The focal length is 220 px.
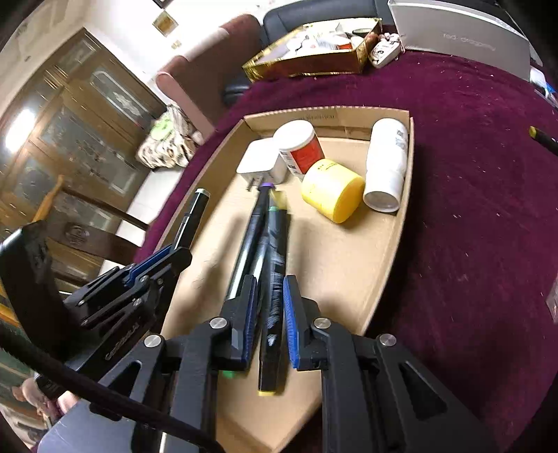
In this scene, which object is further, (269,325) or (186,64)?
(186,64)

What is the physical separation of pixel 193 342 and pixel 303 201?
146 mm

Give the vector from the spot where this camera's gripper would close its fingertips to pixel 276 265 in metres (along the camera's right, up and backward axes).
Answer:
(0.004, 0.013, -0.007)

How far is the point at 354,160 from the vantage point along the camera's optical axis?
0.176 meters

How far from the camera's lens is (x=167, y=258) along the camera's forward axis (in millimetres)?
158

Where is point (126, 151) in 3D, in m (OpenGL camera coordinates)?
(-1.929, 1.058, -2.310)

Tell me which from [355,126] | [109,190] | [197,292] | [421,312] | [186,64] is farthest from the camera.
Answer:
[109,190]

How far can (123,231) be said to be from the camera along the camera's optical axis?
2217 mm

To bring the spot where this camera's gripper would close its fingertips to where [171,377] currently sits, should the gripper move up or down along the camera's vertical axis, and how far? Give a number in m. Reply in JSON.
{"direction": "down", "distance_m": 0.017}

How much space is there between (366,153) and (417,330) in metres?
0.152

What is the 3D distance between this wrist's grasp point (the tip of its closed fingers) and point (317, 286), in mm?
37

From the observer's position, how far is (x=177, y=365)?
6.1 centimetres

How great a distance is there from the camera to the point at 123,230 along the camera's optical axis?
7.341ft

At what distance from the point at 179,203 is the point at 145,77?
3.155 m

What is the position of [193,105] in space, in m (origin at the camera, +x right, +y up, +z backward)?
(-0.439, 0.728, -1.053)

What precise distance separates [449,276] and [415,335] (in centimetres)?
4.5

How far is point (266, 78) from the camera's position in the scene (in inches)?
13.07

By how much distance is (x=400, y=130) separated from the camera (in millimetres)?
128

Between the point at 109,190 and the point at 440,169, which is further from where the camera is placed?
the point at 109,190

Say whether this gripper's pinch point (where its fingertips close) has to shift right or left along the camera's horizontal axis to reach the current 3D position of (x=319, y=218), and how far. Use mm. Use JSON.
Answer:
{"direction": "right", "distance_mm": 39}

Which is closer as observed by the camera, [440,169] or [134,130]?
[440,169]

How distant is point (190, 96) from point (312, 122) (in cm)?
115.3

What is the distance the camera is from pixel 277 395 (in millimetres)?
119

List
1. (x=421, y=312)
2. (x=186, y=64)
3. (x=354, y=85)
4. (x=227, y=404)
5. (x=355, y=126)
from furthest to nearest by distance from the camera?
(x=186, y=64) → (x=354, y=85) → (x=355, y=126) → (x=227, y=404) → (x=421, y=312)

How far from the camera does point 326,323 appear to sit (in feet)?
0.250

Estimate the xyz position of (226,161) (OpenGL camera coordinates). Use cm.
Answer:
(-5.1, 8.2, -24.5)

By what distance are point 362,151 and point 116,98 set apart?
3.230 metres
